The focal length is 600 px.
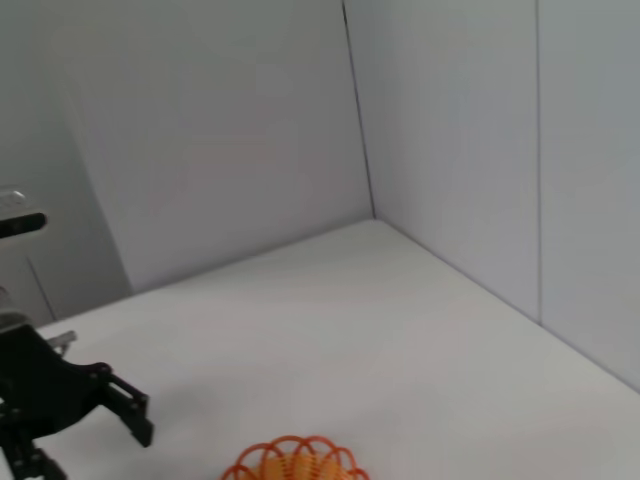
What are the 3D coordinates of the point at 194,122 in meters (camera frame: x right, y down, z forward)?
(-0.182, -0.164, 0.837)

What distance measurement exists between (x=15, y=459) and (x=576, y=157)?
0.50 meters

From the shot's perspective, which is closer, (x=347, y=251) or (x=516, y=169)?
(x=516, y=169)

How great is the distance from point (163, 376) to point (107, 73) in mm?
387

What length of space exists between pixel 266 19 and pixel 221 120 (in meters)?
0.15

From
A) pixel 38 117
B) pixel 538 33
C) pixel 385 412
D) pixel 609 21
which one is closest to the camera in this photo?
pixel 609 21

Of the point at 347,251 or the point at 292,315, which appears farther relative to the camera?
the point at 347,251

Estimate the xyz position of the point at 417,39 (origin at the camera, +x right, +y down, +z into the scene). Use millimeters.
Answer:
(105, -233, 703)

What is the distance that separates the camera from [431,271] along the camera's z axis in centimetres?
79.6

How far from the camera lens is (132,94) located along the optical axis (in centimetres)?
79.5

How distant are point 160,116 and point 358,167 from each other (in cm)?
31.1

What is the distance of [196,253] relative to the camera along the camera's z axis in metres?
0.91

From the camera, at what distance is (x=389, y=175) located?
0.89m

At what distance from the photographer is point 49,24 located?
73.2 cm

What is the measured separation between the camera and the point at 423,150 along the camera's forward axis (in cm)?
77.3

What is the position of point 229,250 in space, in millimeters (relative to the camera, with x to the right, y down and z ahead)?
(-149, 14, 929)

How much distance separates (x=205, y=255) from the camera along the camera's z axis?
3.016 ft

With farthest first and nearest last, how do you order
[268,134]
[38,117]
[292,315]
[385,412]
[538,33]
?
[38,117] → [268,134] → [292,315] → [385,412] → [538,33]

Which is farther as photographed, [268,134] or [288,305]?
[268,134]

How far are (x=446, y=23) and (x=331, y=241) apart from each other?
386 millimetres

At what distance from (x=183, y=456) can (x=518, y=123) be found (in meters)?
0.45

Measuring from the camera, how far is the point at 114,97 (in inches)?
31.06

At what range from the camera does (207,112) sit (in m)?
0.84
